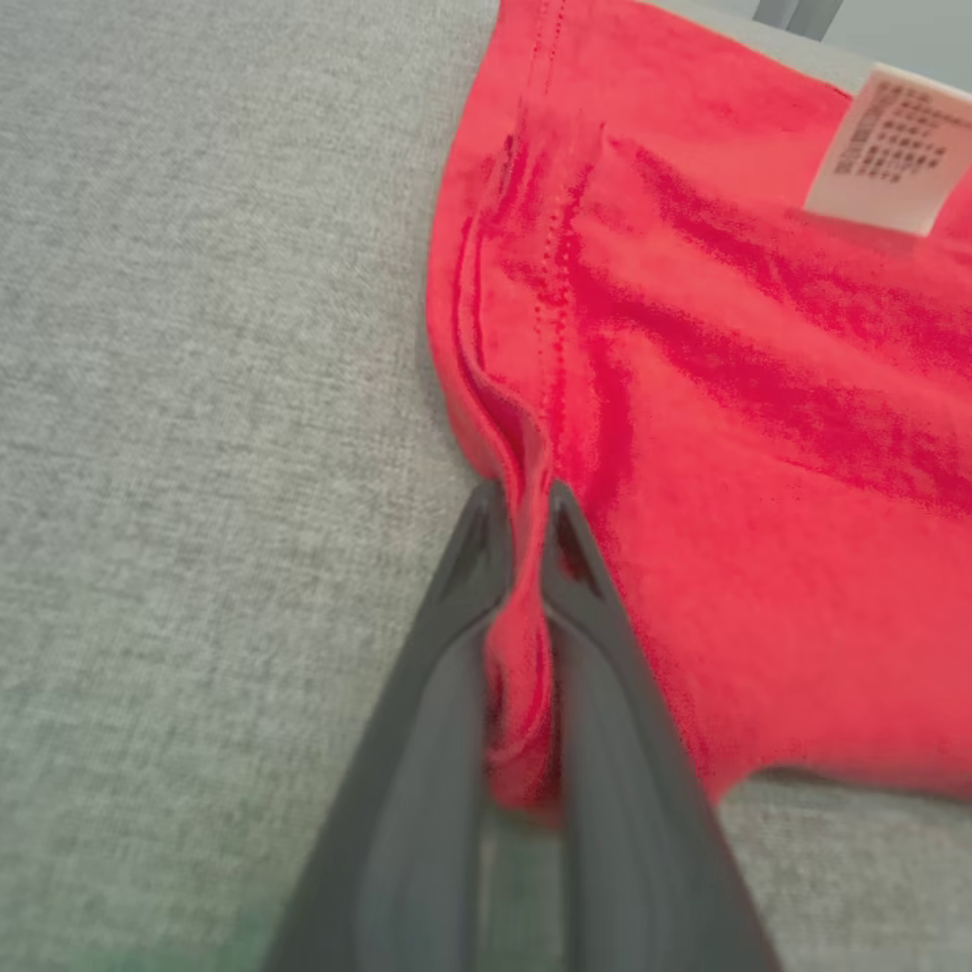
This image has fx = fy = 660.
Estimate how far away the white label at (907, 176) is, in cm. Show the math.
True span ≈ 2.9 cm
Endpoints: (888, 227), (941, 86)
Span in the image = √((941 − 888)² + (227 − 86)²) = 151 px
Distance = focal length × true span / span in the image = 660 × 2.9 / 151 = 12.7 cm
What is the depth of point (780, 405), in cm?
11.7
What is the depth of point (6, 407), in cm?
9.5
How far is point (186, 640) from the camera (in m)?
0.084
